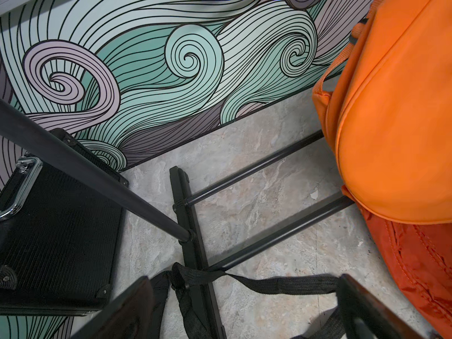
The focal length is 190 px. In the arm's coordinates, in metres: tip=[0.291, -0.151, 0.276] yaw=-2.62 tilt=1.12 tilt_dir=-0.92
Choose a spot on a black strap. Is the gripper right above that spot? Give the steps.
Black strap: at (284, 283)
Spot straight below the gripper: (285, 309)
Gap right in the picture ≈ 0.002 m
Gap up in the picture ≈ 0.034 m
Picture right, in the arm's axes = (cos(yaw), sin(yaw)) = (cos(-2.62), sin(-2.62)) = (-0.867, -0.498)
Picture up, in the arm's axes = (-sin(yaw), cos(yaw)) = (0.498, -0.867)
Move = gap right * picture right + gap up * picture up = 0.002 * (-0.867, -0.498) + 0.034 * (0.498, -0.867) = (0.015, -0.030) m
Goal = tip + move = (0.291, -0.151) + (0.015, -0.030) = (0.306, -0.181) m
Length of the move = sqrt(0.015^2 + (-0.030)^2) = 0.034 m
Lined up (within 0.02 m)? 0.034 >= 0.02, so no
